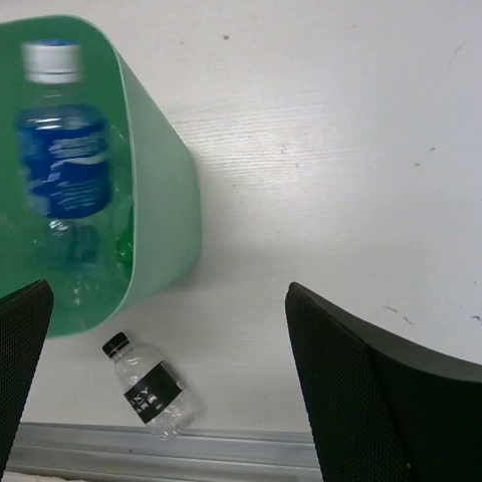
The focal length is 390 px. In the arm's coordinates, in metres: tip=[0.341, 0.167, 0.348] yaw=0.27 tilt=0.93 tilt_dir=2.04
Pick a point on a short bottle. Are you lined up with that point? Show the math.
Short bottle: at (149, 390)
Going straight down, the gripper lands at: (250, 265)
Gap right in the picture ≈ -0.106 m
Gap up in the picture ≈ -0.141 m
Picture right, in the arm's axes = (cos(yaw), sin(yaw)) = (cos(0.27), sin(0.27)) = (0.964, 0.267)
Picture up, in the arm's axes = (-sin(yaw), cos(yaw)) = (-0.267, 0.964)
Move = gap right × picture right + gap up × picture up = -0.106 × (0.964, 0.267) + (-0.141) × (-0.267, 0.964) = (-0.065, -0.164) m
Goal = tip + move = (0.341, 0.167) + (-0.065, -0.164) = (0.276, 0.003) m
Length of the move = √((-0.065)² + (-0.164)²) = 0.176 m
Lined up (within 0.02 m)? 0.176 ≥ 0.02, so no
